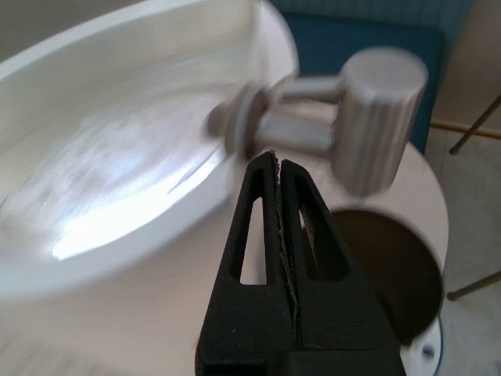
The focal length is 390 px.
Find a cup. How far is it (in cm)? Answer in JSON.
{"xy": [393, 274], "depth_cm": 21.6}
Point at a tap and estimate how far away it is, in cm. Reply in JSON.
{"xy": [374, 119], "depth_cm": 11.9}
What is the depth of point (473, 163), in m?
1.291
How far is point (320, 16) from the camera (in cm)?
114.5
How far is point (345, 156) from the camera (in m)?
0.136
